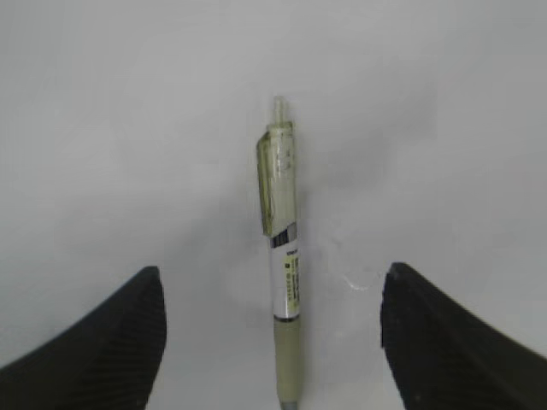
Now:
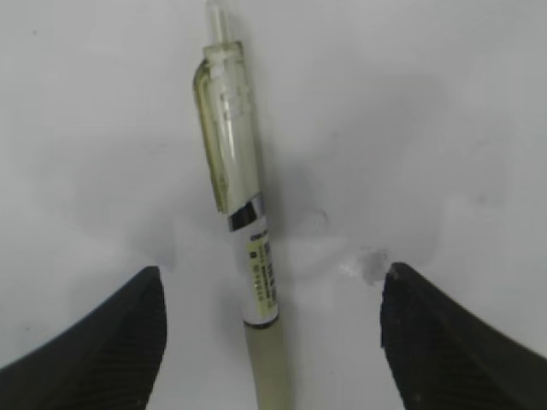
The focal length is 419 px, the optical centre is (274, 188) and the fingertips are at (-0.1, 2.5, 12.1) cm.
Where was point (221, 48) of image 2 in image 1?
[279, 126]
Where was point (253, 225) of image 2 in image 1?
[289, 244]
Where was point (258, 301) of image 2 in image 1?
[287, 301]
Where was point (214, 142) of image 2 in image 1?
[266, 185]
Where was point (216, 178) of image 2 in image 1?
[265, 209]
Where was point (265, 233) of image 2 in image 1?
[296, 251]
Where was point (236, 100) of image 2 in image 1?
[285, 159]
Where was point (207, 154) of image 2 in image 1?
[260, 192]
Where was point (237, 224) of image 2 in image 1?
[277, 243]
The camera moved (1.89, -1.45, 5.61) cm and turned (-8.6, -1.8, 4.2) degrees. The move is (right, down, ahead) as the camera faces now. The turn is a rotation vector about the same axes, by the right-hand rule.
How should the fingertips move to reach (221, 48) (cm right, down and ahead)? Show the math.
Match in image 1: (279, 126)
Lens distortion: small
Corrected for the turn = (279, 126) rotated by (8.6, 1.8, -4.2) degrees = (286, 59)
Shift in x = 286 − 221 = 65 px
Pixels from centre = 286 − 274 = 12 px
Depth = (focal length × move right − pixels from centre × move ahead) / shift = (419 × 1.89 − 12 × 5.61) / 65 = (791.91 − 67.32) / 65 = 724.59 / 65 = 11.1 cm
Right of the camera = (x − centre x) × depth / focal length = (221 − 274) × 11.1 / 419 = -1.4 cm
Down from the camera = (y − centre y) × depth / focal length = (48 − 188) × 11.1 / 419 = -3.7 cm
Offset = (right, down, depth) − fingertips = (-1.4, -3.7, 11.1) − (-0.1, 2.5, 12.1) = (-1.3, -6.2, -1.0) cm
Between the fingers? no
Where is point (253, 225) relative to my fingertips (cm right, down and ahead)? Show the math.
Match in image 1: (289, 244)
Lens distortion: small
Corrected for the turn = (289, 244) rotated by (8.6, 1.8, -4.2) degrees = (304, 179)
Shift in x = 304 − 253 = 51 px
Pixels from centre = 304 − 274 = 30 px
Depth = (focal length × move right − pixels from centre × move ahead) / shift = (419 × 1.89 − 30 × 5.61) / 51 = (791.91 − 168.3) / 51 = 623.61 / 51 = 12.2 cm
Right of the camera = (x − centre x) × depth / focal length = (253 − 274) × 12.2 / 419 = -0.6 cm
Down from the camera = (y − centre y) × depth / focal length = (225 − 188) × 12.2 / 419 = 1.1 cm
Offset = (right, down, depth) − fingertips = (-0.6, 1.1, 12.2) − (-0.1, 2.5, 12.1) = (-0.5, -1.4, 0.1) cm
Between the fingers? maybe
